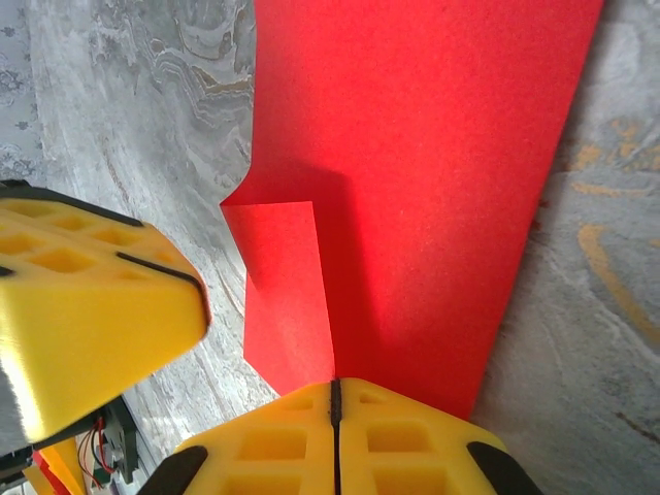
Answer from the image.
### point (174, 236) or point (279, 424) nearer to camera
Point (279, 424).

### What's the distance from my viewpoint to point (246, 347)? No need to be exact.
15 cm.

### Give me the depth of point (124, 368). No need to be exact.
9 cm.

